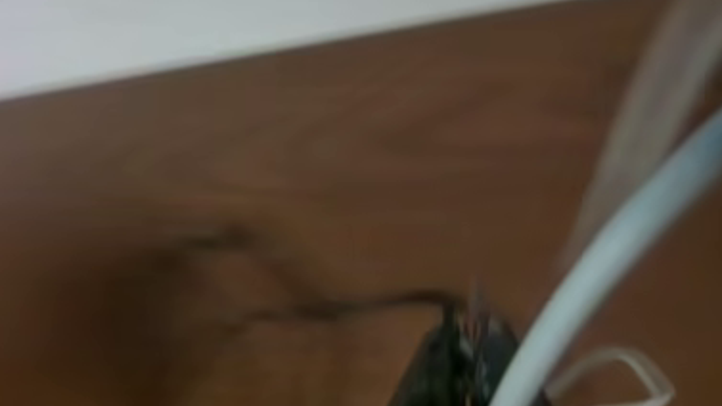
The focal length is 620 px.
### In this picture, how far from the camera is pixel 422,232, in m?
About 0.429 meters

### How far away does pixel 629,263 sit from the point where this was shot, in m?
About 0.367 meters

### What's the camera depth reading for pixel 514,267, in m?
About 0.392 meters

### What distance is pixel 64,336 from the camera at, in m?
About 0.525 meters

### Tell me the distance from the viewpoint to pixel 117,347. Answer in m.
About 0.500 meters

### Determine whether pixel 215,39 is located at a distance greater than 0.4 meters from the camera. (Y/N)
Y

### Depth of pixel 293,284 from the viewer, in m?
About 0.456 meters

